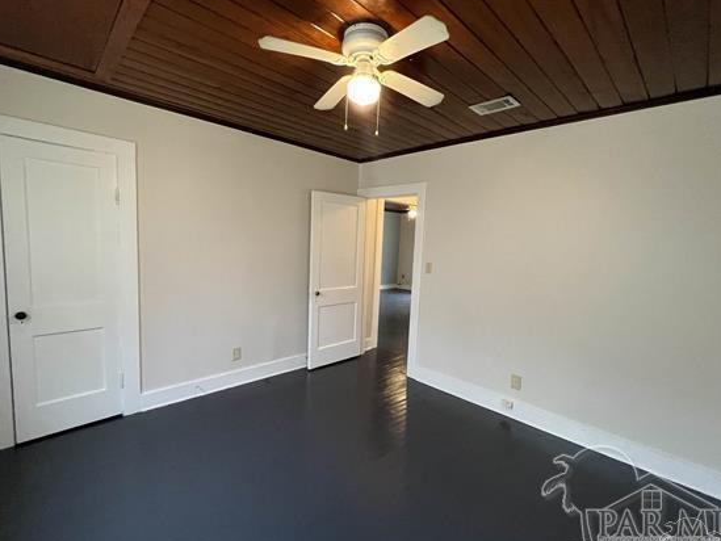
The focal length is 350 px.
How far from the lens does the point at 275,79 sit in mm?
2241

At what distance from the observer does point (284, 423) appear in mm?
2803

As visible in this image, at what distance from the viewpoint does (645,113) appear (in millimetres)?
2406

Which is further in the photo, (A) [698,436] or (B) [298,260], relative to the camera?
(B) [298,260]

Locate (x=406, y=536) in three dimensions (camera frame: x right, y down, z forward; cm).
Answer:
(23, 134, 178)

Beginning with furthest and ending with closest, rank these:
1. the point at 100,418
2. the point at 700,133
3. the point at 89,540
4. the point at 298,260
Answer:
1. the point at 298,260
2. the point at 100,418
3. the point at 700,133
4. the point at 89,540

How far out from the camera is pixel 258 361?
11.9ft

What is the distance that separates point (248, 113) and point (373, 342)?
10.7 ft

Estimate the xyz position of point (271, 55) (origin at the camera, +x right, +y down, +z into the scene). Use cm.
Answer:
(-49, -118, 196)

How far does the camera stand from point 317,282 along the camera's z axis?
392 centimetres

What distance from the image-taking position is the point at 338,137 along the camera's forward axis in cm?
344

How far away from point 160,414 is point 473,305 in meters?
2.86

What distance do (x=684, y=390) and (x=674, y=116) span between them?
69.5 inches

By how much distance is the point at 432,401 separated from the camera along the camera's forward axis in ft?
10.9

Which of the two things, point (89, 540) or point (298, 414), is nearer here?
point (89, 540)

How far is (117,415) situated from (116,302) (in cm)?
90

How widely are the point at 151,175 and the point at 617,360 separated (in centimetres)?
376

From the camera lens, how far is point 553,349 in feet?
9.36

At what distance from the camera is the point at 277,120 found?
3027 millimetres

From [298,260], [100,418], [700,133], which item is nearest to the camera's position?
[700,133]

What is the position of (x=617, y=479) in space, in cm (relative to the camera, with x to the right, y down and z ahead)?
(168, 137, 232)

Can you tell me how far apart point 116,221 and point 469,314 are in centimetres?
306
